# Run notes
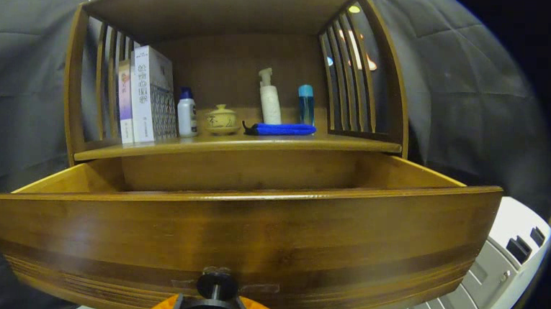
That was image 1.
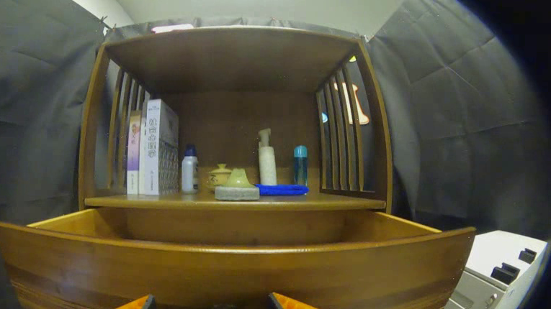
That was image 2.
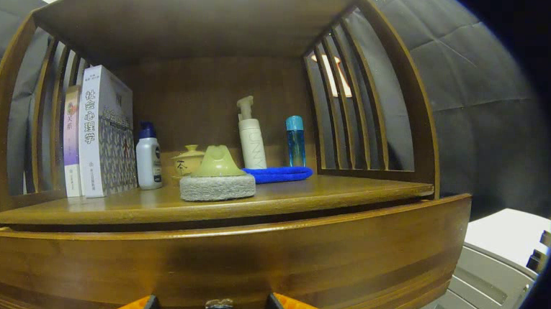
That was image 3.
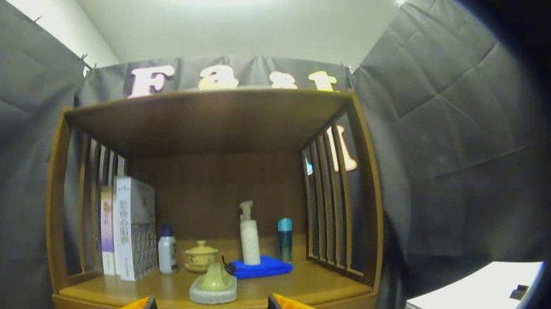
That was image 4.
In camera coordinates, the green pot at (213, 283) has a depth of 28.8 cm.
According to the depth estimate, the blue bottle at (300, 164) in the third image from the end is 62.8 cm from the camera.
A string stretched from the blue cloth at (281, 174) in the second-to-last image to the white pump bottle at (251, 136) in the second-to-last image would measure 11.9 cm.
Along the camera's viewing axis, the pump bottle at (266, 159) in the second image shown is 62.4 cm out.
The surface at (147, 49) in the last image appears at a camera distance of 227.8 cm.
